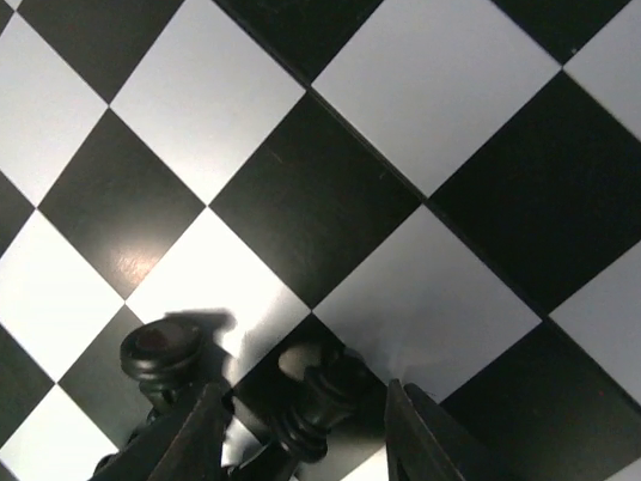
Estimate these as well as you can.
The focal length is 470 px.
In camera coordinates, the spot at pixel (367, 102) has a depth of 9.0 centimeters.
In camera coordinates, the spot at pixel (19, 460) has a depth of 12.1 centimeters.
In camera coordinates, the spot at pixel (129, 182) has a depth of 10.2 centimeters.
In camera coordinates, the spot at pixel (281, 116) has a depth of 9.3 centimeters.
